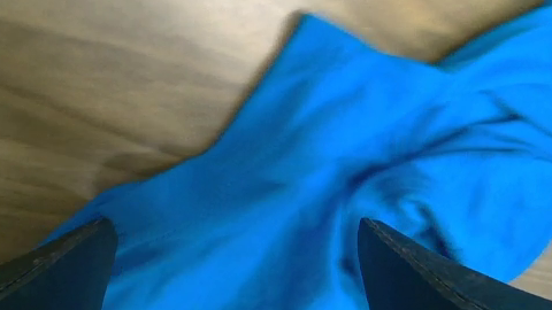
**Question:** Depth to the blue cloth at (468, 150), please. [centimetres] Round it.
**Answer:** 21

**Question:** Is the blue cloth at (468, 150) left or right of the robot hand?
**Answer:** right

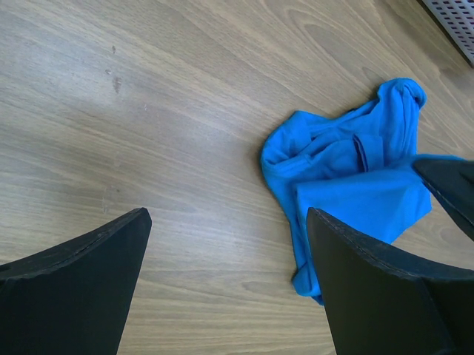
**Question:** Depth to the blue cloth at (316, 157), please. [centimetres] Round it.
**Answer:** 30

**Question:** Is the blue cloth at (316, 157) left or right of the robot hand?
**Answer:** right

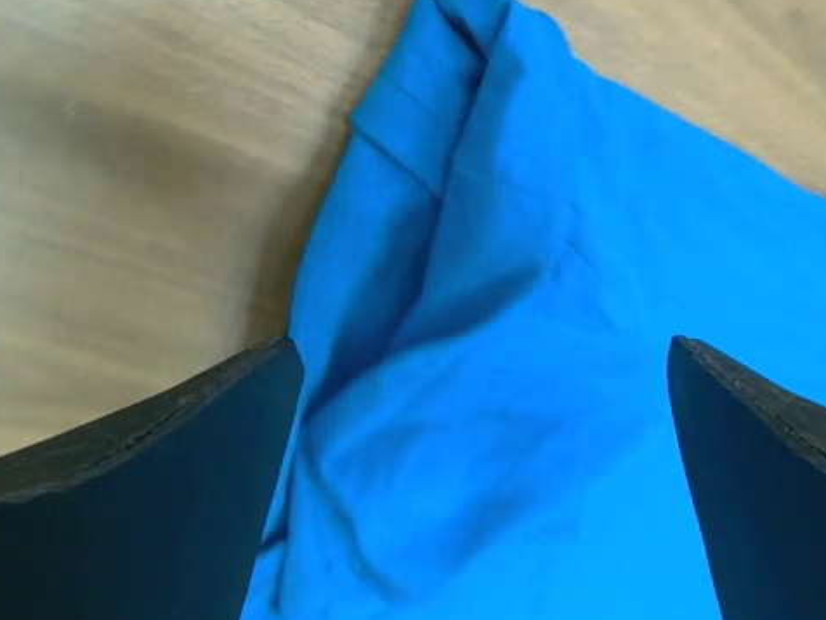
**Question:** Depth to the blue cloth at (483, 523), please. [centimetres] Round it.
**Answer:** 26

